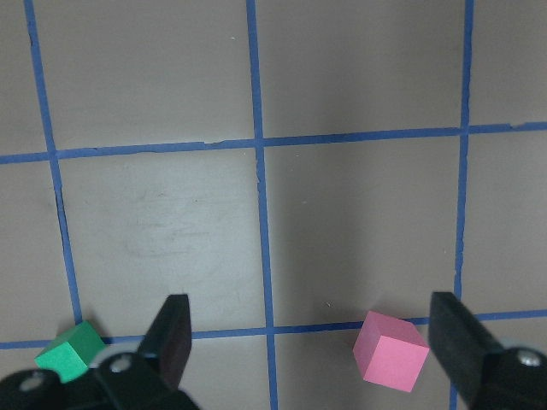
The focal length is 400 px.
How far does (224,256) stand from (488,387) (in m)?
0.418

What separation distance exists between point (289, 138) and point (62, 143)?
259mm

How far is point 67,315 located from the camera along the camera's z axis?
49.8 centimetres

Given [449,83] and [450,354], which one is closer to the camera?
[450,354]

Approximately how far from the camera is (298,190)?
47.3 centimetres

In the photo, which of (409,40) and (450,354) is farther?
(409,40)

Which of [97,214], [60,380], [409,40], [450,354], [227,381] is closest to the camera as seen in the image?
[60,380]

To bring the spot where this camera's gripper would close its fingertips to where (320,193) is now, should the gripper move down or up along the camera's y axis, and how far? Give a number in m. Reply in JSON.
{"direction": "up", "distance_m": 0.051}

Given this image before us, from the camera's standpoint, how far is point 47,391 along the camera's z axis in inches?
3.55

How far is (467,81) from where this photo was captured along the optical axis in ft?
1.484

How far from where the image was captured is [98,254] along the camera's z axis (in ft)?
1.585

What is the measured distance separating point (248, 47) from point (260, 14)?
0.037 metres

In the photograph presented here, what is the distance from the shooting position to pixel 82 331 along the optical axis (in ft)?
1.579

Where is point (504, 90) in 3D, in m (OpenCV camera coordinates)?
(0.256, -0.129, 0.455)

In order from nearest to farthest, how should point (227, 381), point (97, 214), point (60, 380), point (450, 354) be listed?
point (60, 380) < point (450, 354) < point (97, 214) < point (227, 381)

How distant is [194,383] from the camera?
0.520 metres

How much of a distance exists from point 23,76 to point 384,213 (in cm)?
43.9

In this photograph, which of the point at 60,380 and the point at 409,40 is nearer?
the point at 60,380

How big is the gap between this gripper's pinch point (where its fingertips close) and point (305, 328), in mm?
370

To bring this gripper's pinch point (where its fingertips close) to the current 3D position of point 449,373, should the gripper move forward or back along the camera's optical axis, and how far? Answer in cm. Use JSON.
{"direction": "back", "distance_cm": 3.3}

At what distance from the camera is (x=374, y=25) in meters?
0.439

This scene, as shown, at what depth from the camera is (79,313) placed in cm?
49.8

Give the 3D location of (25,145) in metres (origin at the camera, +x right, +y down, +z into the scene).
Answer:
(-0.292, -0.066, 0.455)

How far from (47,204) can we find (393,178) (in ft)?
1.342

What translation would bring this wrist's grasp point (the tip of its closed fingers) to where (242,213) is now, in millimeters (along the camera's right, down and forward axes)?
(-57, -27, 318)

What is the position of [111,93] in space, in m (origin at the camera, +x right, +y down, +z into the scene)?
(-0.189, -0.123, 0.447)

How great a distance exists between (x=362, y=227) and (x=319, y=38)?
0.733ft
